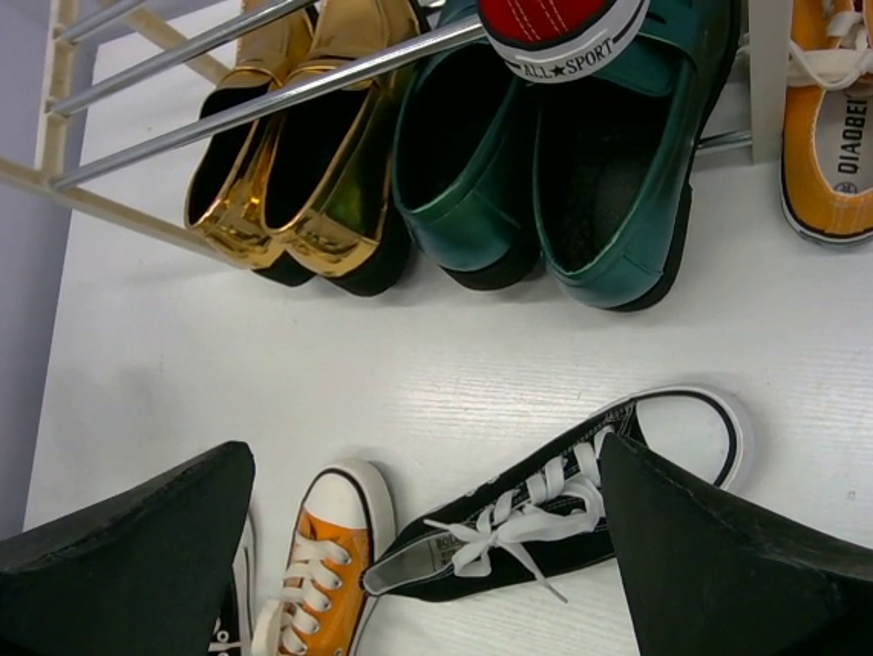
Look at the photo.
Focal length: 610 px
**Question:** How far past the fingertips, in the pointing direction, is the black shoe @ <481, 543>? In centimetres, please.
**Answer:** 6.7cm

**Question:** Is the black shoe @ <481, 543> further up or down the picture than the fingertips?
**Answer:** Down

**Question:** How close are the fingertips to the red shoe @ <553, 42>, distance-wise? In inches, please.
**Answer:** 6.3in

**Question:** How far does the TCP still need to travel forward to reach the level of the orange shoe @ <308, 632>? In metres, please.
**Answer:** 0.050m

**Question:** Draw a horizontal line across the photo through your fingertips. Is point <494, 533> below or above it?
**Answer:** Below

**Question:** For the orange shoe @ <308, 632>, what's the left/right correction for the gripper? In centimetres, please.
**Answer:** Left: 9.0cm

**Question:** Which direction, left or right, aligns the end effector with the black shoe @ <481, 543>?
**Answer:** Right

